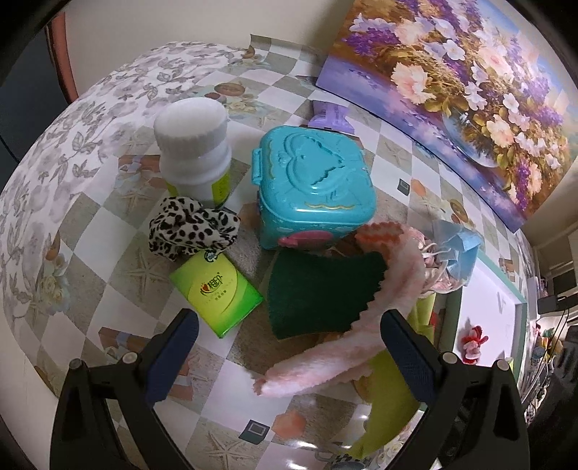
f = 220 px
How much further from the lens than point (x=242, y=277) is point (x=289, y=92), in cm? Answer: Roughly 13.3cm.
How much further from the lens than point (x=184, y=242) is point (x=340, y=225), in cm? Answer: Roughly 2.4cm.
What is the distance between the camera and point (x=198, y=306), in cm? Answer: Roughly 15.2cm.
What is the distance between the camera and point (x=255, y=343), in cm? Answer: The camera is 17.3cm from point (x=255, y=343).
What's the z-distance of point (x=380, y=287) from the camera, in cm? Answer: Point (x=380, y=287) sits about 15.3cm away.
